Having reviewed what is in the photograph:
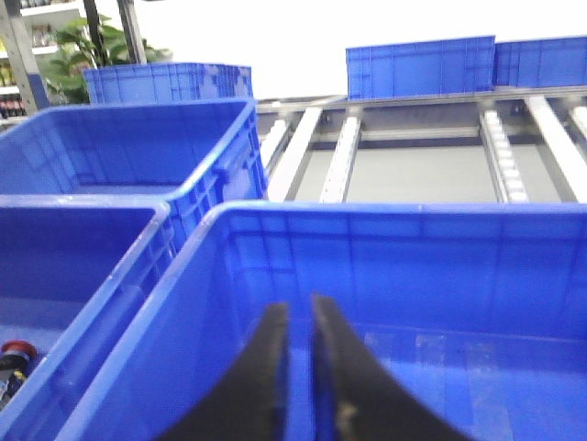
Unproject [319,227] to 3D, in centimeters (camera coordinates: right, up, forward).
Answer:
(3.0, -1.7, 45.8)

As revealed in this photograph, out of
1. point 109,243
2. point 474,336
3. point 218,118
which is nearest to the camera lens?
point 474,336

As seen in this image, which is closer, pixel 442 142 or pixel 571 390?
pixel 571 390

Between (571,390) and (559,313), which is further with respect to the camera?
(559,313)

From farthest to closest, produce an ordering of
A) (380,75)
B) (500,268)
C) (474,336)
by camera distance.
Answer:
(380,75), (474,336), (500,268)

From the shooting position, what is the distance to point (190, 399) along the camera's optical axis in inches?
16.05

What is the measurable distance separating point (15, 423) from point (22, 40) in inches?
58.16

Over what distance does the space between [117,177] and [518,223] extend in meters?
0.741

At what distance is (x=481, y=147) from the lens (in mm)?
1023

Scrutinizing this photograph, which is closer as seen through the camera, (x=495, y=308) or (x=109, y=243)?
(x=495, y=308)

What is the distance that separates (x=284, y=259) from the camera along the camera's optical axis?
0.494 m

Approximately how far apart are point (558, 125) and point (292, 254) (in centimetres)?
69.6

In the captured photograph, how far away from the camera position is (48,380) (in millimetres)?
315

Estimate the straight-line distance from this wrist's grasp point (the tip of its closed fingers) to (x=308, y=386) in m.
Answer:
0.382

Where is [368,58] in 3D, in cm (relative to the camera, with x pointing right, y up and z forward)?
(24.2, 47.2, 141.4)

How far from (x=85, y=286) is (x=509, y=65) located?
158.4 centimetres

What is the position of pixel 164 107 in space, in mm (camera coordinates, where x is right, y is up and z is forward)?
(-221, 179, 796)

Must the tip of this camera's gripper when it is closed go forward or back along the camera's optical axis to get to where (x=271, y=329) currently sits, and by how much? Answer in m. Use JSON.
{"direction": "back", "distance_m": 0.021}

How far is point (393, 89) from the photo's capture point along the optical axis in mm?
1417

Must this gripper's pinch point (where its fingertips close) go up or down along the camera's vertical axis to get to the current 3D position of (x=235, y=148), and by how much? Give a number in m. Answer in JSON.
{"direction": "up", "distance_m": 0.121}

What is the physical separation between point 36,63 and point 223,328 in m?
1.402

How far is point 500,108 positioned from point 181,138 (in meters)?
0.705

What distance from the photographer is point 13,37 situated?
1395 millimetres

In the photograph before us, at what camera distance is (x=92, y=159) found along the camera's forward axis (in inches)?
35.07

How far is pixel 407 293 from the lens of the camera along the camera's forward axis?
0.481 meters

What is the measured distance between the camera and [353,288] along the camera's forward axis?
493 millimetres

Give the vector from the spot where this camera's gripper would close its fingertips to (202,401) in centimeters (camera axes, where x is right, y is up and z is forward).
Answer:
(-1.7, 0.1, -4.4)
